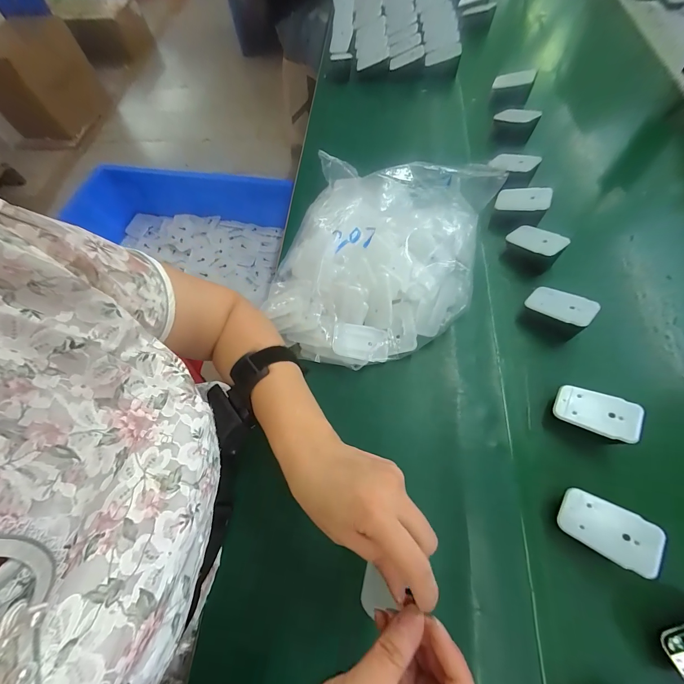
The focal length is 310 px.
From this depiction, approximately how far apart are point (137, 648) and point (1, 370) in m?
0.157

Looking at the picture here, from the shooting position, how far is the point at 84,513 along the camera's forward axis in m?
0.157

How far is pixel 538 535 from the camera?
12.07 inches

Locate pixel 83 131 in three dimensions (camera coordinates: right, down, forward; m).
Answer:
(-1.287, -1.048, 1.551)

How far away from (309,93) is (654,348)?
1.585m

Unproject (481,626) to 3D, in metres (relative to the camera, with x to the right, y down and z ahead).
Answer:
(0.120, 0.245, 0.271)

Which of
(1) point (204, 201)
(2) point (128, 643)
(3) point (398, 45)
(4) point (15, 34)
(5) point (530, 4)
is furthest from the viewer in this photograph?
(4) point (15, 34)

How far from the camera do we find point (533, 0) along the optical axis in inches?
42.83

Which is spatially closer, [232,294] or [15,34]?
[232,294]

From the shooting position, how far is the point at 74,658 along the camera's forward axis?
14.8 cm

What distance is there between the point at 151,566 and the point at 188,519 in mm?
30

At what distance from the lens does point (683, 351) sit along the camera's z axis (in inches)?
14.60

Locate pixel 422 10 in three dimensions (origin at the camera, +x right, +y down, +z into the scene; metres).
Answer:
(0.175, -0.726, 0.702)

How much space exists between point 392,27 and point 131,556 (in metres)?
0.945

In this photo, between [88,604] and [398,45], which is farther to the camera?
[398,45]

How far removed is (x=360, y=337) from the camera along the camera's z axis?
1.268ft

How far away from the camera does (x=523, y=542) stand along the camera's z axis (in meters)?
0.301

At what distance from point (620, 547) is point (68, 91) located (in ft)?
8.002

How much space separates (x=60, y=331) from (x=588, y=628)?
45.5cm

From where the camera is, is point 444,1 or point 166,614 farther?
point 444,1

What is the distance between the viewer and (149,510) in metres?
0.189

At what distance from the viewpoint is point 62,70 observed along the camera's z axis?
59.03 inches

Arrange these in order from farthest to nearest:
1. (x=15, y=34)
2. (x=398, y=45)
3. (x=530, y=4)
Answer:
1. (x=15, y=34)
2. (x=530, y=4)
3. (x=398, y=45)
